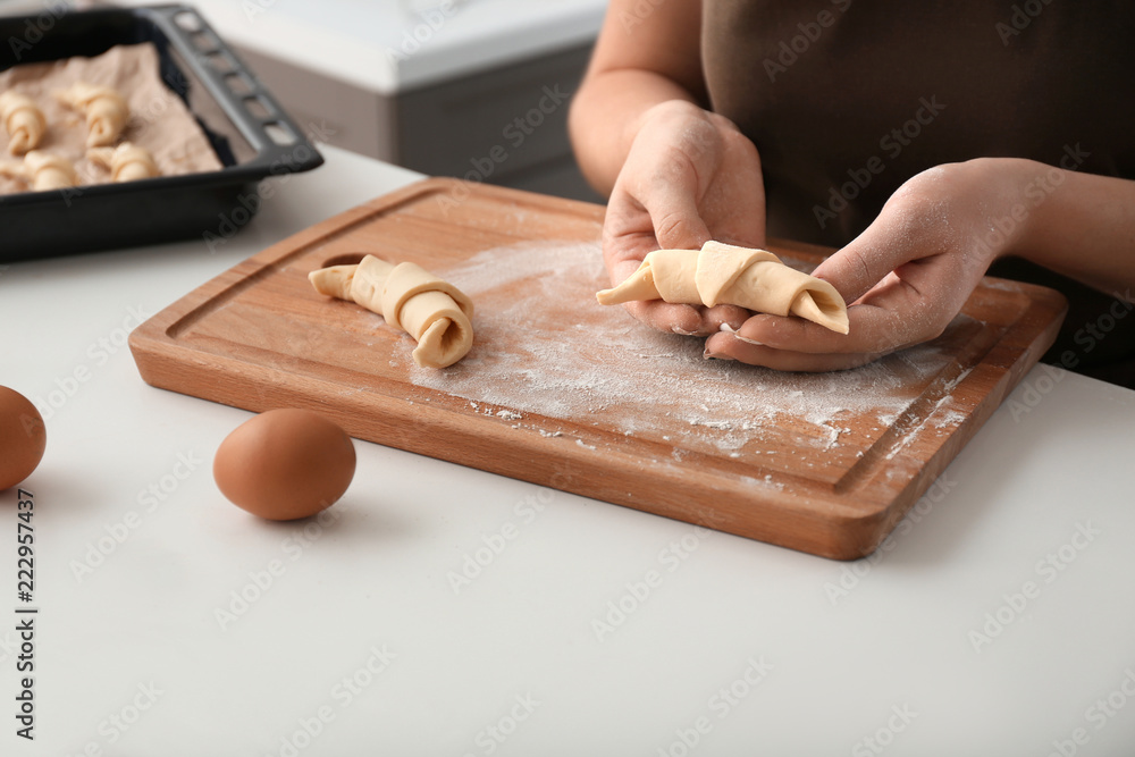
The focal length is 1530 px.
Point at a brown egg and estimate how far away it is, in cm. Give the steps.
Pixel: (285, 464)
Opposite edges: (213, 471), (354, 457)
Span in the image = √((354 - 213)² + (471 - 457)²) = 142 px
True span ≈ 5.6 cm
Depth = focal length · true span / span in the image = 1530 · 5.6 / 142 = 60.3 cm
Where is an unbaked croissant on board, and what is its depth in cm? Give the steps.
Pixel: (406, 304)
Opposite edges: (321, 268), (472, 339)
Span in the image = √((472 - 321)² + (339 - 268)²) = 167 px
True span ≈ 7.8 cm
Depth = focal length · true span / span in the image = 1530 · 7.8 / 167 = 71.5 cm
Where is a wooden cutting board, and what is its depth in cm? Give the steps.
Pixel: (594, 377)
Opposite edges: (165, 309), (975, 431)
Span in the image = √((975 - 165)² + (431 - 309)²) = 819 px
True span ≈ 36.6 cm
Depth = focal length · true span / span in the image = 1530 · 36.6 / 819 = 68.4 cm
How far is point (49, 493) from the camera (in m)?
0.63
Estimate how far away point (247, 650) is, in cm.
55.9
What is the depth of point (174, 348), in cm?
69.3
